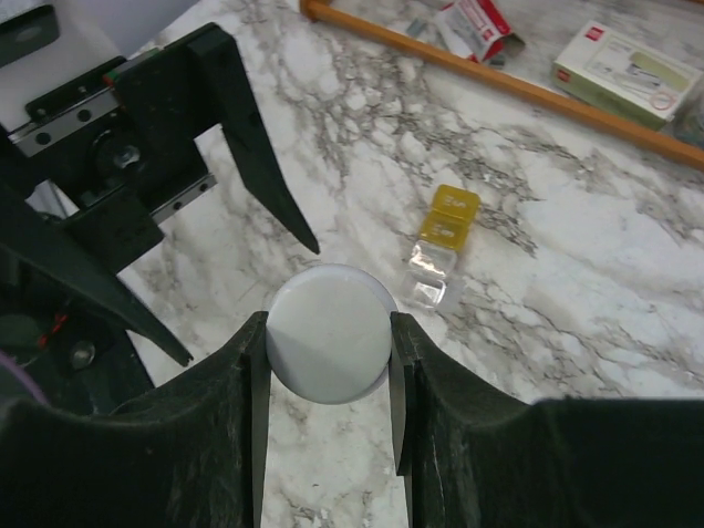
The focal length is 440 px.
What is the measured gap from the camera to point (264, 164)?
0.234 metres

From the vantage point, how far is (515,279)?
396mm

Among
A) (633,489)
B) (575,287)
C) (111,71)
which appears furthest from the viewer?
(575,287)

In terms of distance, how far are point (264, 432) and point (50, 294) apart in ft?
1.541

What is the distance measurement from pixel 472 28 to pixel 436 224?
208 mm

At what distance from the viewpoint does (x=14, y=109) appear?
0.182m

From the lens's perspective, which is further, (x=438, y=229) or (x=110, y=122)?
(x=438, y=229)

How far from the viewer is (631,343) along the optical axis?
1.182 feet

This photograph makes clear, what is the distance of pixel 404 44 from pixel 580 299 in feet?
1.026

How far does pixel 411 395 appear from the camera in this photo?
0.287 ft

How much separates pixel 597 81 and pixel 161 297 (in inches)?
19.05

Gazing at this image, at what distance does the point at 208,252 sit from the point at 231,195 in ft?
0.230

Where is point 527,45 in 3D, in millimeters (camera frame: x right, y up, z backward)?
(186, 231, -457)

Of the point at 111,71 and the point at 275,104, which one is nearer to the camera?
the point at 111,71

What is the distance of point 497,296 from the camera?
396mm

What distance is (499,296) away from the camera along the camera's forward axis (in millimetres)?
395

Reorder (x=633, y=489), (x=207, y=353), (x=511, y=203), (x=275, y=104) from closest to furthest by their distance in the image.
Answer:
(x=633, y=489), (x=511, y=203), (x=207, y=353), (x=275, y=104)

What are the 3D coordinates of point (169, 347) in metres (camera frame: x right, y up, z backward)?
(-0.091, -0.041, -0.217)

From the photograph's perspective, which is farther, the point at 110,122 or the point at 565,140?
the point at 565,140

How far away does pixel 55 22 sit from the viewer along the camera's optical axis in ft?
0.554

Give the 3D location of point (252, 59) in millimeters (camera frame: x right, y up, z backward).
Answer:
(-123, 255, -541)

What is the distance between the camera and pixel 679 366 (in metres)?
0.348

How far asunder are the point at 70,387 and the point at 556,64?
0.597m
